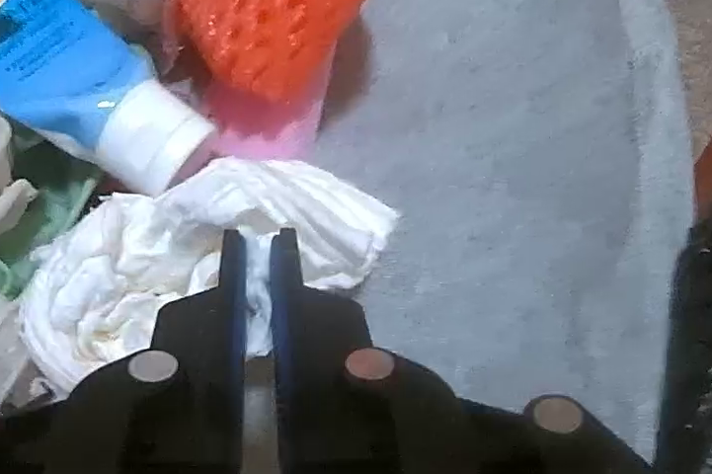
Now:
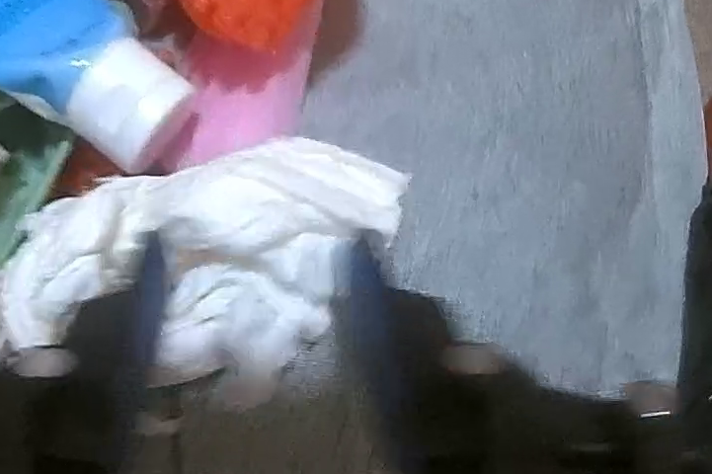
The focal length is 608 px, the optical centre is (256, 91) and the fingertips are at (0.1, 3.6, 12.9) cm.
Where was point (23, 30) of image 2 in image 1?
[51, 71]
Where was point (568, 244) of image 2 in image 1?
[559, 284]
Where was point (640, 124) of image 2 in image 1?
[630, 172]
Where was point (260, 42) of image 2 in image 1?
[275, 93]
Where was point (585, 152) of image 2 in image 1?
[578, 197]
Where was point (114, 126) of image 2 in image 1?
[141, 165]
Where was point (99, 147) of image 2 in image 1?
[126, 184]
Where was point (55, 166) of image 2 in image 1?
[80, 203]
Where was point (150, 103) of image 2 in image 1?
[174, 143]
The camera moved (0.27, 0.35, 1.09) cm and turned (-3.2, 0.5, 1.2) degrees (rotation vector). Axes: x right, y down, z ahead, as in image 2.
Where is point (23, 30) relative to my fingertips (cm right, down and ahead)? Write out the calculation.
Same point in image 1: (51, 71)
Lens distortion: too large to triangulate
Depth: about 15.3 cm
Right of the camera: about -6.2 cm
Down from the camera: about -1.6 cm
Offset = (right, down, depth) - fingertips = (-6.2, -1.6, 15.3) - (0.1, 3.6, 12.9) = (-6.3, -5.2, 2.4) cm
Between the fingers? no
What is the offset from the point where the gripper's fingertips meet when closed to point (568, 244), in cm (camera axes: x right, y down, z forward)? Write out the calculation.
Same point in image 1: (559, 284)
Lens distortion: too large to triangulate
Depth: about 13.2 cm
Right of the camera: about 7.7 cm
Down from the camera: about 3.8 cm
Offset = (right, down, depth) - fingertips = (7.7, 3.8, 13.2) - (0.1, 3.6, 12.9) = (7.6, 0.2, 0.3) cm
Between the fingers? no
